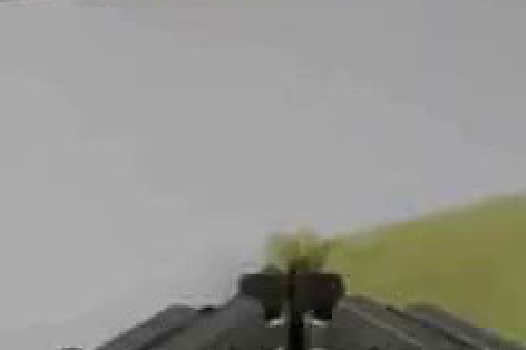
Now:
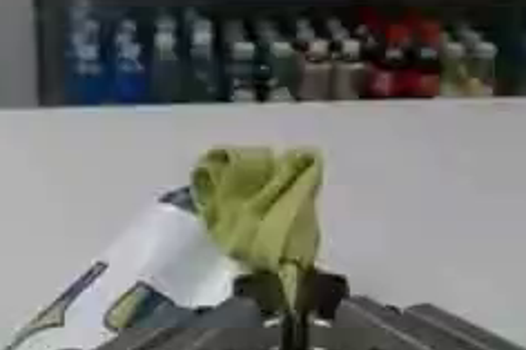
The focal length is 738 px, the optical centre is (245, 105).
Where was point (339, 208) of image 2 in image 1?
out of view
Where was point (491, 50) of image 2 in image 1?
out of view
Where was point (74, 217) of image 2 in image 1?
[288, 127]
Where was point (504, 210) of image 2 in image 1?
out of view
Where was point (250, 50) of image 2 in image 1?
out of view
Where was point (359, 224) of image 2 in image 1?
out of view
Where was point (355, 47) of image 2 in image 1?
out of view
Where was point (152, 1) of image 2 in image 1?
out of view
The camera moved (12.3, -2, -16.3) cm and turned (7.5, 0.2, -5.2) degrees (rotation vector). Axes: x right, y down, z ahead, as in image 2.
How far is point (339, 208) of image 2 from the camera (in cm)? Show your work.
In image 1: out of view, so can't triangulate
Depth by eye ≈ 49.8 cm
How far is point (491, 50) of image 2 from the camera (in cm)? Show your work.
In image 1: out of view, so can't triangulate
Depth by eye ≈ 149.5 cm
